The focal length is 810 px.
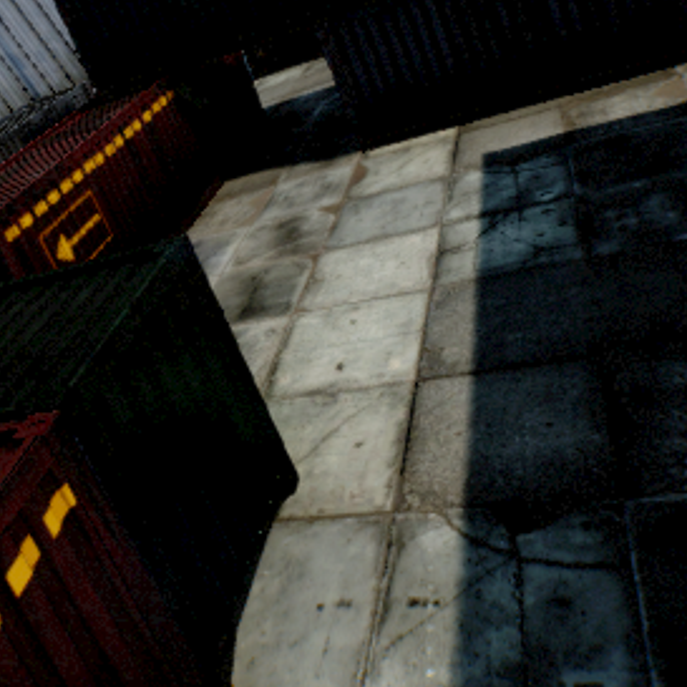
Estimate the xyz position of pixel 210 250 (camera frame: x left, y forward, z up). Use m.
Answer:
(2.61, 15.61, 1.84)

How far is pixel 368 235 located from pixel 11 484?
30.9 feet

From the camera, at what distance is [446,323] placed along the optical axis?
35.1 ft

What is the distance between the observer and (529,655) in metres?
6.76

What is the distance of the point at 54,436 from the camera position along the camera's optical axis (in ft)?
17.7

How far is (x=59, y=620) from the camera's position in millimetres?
5293

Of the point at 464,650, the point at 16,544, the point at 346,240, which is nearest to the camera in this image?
the point at 16,544

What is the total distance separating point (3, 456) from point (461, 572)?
3951 millimetres

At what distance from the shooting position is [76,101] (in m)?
22.0

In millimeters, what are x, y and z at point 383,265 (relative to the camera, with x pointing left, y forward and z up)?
(-573, 12582, 1247)

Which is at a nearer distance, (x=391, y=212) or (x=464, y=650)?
(x=464, y=650)

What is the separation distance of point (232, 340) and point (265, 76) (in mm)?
22502

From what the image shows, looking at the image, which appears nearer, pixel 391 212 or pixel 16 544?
pixel 16 544

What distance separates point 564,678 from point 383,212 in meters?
8.96

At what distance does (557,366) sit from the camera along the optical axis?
9320 mm

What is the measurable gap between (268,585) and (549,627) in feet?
8.15

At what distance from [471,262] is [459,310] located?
1.20 metres

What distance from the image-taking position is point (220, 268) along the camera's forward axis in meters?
14.7

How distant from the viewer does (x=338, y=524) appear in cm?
842

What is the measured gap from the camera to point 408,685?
6.84 m

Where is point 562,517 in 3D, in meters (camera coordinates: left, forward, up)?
(-1.75, 7.68, -1.34)

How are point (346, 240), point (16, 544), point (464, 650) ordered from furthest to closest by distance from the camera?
point (346, 240) → point (464, 650) → point (16, 544)

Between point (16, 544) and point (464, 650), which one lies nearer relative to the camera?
point (16, 544)
